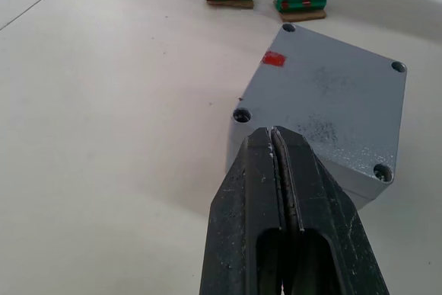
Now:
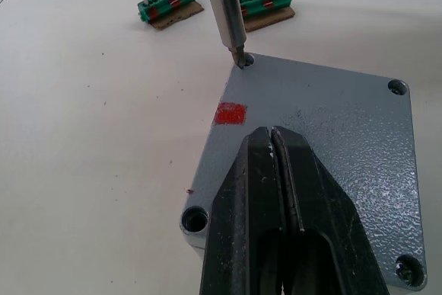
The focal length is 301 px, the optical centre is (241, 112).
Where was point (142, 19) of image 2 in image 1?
out of view
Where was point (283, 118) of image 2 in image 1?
[310, 69]
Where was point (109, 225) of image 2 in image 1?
[161, 134]
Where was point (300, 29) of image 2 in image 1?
[328, 28]
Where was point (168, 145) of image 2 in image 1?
[212, 90]
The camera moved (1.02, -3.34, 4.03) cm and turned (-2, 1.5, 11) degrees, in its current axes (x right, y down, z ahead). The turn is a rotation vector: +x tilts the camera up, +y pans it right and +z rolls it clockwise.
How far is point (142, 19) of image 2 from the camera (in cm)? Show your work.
In image 1: out of view, so can't triangulate
Depth ≈ 20.4 cm
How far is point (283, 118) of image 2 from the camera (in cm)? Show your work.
In image 1: (310, 69)
Lens distortion: small
Without the rotation = (310, 69) rotated by (2, -1.5, -11) degrees = (292, 47)
Parallax in y = 47 − 118 = -71 px
Pixels from centre = 47 − 112 = -65 px
Depth = (focal length × move down − pixels from centre × move ahead) / parallax = (301 × (-3.34) − (-65) × 4.03) / (-71) = (-1005.34 − (-261.95)) / (-71) = -743.39 / (-71) = 10.5 cm
